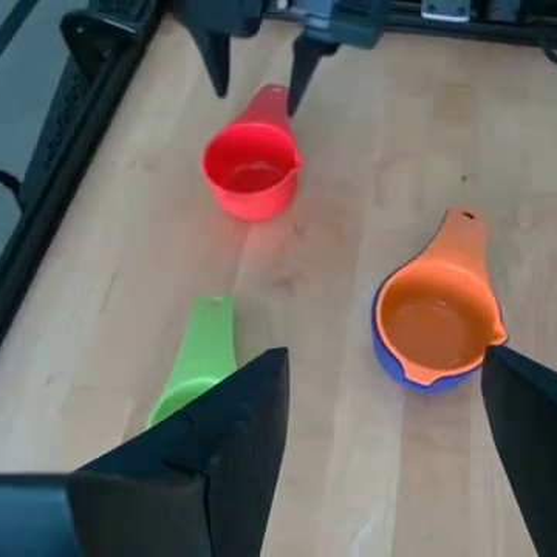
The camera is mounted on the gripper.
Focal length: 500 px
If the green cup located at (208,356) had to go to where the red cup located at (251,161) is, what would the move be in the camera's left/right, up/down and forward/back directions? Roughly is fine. right 1 cm; up 15 cm; forward 9 cm
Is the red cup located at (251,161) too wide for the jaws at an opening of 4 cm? yep
